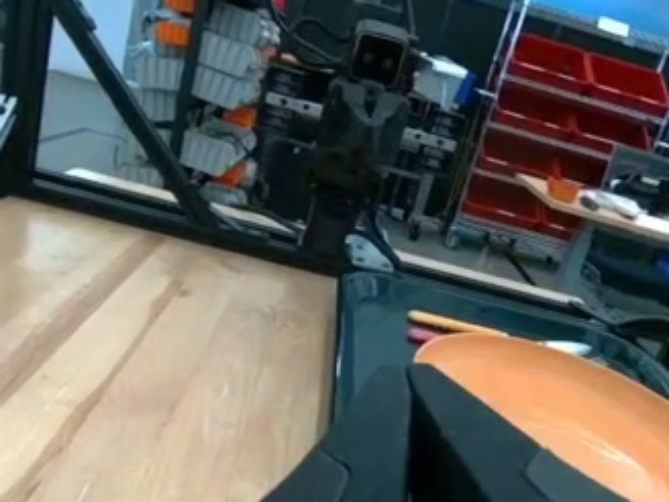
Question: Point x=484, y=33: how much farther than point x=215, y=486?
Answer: approximately 14.6 ft

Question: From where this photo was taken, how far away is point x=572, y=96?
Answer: approximately 15.3 ft

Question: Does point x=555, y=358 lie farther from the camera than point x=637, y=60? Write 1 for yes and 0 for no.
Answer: 0

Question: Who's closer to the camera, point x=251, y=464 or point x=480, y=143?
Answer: point x=251, y=464

